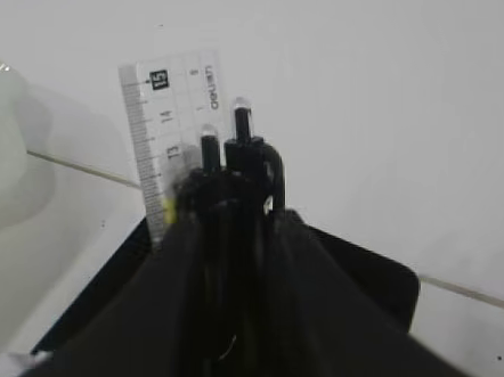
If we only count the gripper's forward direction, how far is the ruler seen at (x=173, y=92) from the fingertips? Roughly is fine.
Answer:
4 cm more.
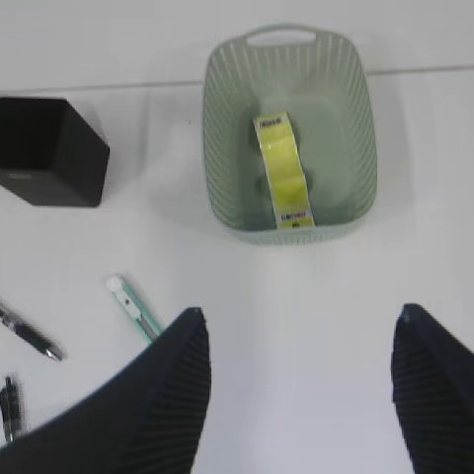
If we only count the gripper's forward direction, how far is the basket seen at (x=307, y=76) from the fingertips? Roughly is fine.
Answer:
44 cm more.
